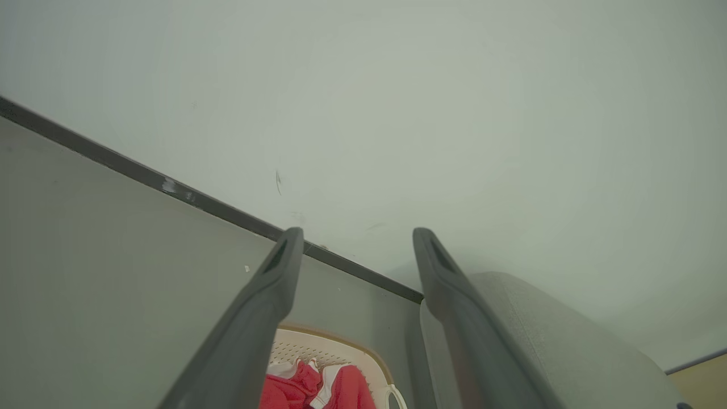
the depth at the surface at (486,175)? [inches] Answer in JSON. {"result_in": 23.9}
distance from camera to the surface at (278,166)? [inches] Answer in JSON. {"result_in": 23.2}
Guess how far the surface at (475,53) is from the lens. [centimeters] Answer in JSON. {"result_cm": 46.1}
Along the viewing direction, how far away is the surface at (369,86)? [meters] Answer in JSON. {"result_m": 0.494}
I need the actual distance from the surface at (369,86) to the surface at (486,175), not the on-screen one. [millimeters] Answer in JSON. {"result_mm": 320}
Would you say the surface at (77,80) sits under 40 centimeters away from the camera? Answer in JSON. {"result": false}
